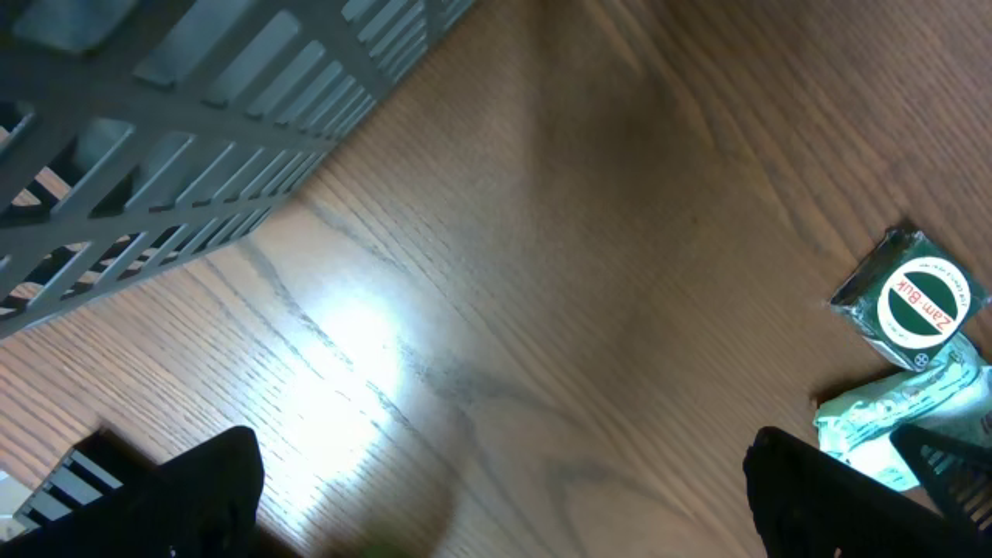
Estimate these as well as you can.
* **the green packet seen at (907,296) left-right relation to gripper:** right
